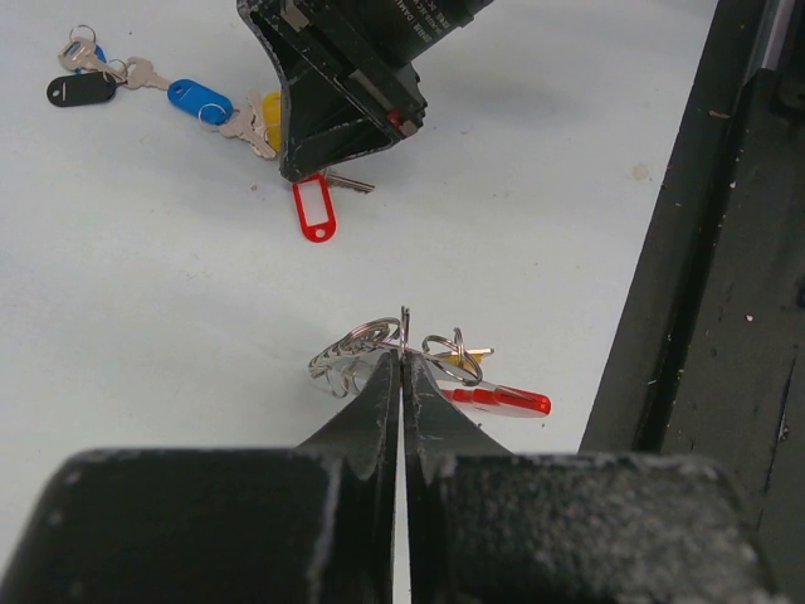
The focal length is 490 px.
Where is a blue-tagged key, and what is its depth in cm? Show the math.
Location: (208, 106)
Endpoints: (193, 115), (207, 88)
Span in pixels = √((207 - 193)² + (115 - 88)²) = 30 px
Real span ≈ 2.1 cm
Depth = focal length × real span / span in pixels = 490 × 2.1 / 30 = 34.3 cm
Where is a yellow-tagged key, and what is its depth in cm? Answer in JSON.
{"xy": [272, 122], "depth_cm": 32.5}
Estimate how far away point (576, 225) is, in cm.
31.8
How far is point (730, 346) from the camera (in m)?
0.296
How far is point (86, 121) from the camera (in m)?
0.331
